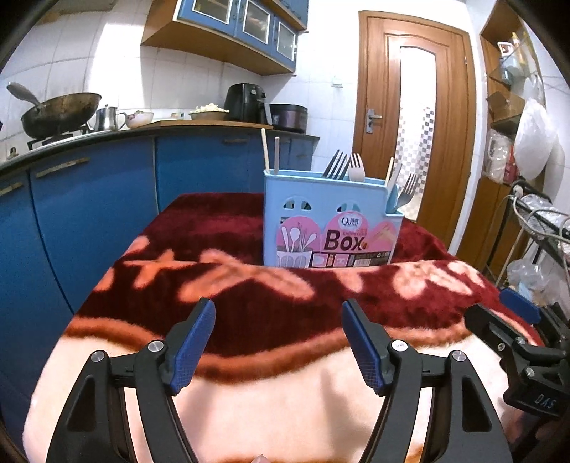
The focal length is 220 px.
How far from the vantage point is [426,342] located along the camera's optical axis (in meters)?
0.158

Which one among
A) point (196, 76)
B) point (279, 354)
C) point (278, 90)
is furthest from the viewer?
point (278, 90)

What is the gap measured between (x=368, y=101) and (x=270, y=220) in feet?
4.818

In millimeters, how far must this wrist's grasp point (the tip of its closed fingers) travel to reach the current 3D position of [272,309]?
72

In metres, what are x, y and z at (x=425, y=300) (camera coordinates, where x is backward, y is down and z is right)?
(-0.213, 0.067, 0.172)

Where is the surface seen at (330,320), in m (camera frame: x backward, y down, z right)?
(-0.189, 0.069, 0.046)

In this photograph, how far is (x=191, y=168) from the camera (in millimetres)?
665

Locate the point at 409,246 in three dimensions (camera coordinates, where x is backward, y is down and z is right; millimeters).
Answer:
(-356, 5, 237)

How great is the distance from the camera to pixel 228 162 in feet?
2.667

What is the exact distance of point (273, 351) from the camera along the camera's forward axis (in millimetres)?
157

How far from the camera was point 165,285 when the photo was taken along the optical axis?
0.691 feet

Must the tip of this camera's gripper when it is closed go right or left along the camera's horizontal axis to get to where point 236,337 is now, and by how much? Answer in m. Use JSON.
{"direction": "left", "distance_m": 0.036}

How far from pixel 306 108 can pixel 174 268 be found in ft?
5.250

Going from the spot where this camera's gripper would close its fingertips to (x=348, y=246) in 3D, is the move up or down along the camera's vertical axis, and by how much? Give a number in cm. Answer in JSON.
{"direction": "up", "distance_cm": 3.1}

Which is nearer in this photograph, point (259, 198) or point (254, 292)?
point (254, 292)

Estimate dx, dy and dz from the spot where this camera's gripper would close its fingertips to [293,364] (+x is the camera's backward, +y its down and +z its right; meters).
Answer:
(-0.018, 0.056, 0.011)

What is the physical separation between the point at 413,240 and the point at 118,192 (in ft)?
2.308

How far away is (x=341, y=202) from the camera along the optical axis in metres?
0.240

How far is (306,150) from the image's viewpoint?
56.01 inches

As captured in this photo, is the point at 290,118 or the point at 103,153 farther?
the point at 290,118

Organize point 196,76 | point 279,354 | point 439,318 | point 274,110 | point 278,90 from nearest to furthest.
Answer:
point 279,354 < point 439,318 < point 196,76 < point 274,110 < point 278,90

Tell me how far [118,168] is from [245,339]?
0.552m

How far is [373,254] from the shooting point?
28.0 cm

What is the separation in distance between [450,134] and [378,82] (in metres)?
0.603

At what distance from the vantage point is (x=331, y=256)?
0.271 m

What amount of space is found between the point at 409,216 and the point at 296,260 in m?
1.445
